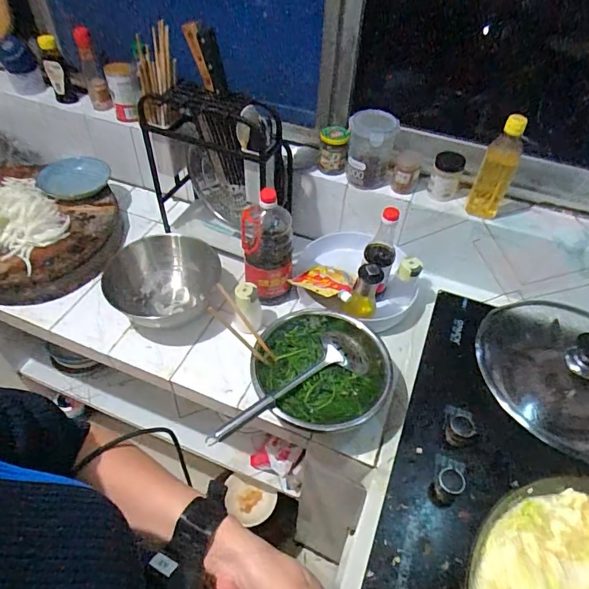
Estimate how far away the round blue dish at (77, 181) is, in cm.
101.7
